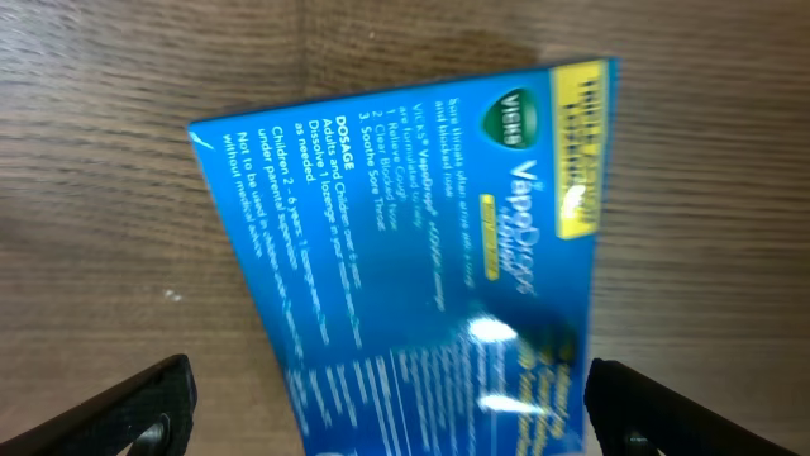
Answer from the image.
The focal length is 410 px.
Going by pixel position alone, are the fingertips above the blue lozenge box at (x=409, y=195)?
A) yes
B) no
B)
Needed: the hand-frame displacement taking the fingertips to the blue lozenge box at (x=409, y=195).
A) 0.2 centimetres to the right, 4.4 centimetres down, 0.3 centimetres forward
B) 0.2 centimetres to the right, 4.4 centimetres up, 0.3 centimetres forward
B)
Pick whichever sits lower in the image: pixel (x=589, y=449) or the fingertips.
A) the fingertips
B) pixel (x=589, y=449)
B)
